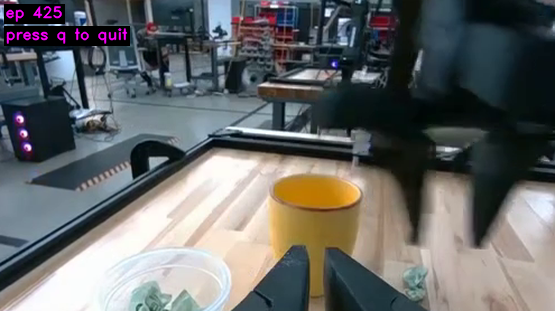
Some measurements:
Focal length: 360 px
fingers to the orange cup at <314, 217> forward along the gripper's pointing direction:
19 cm
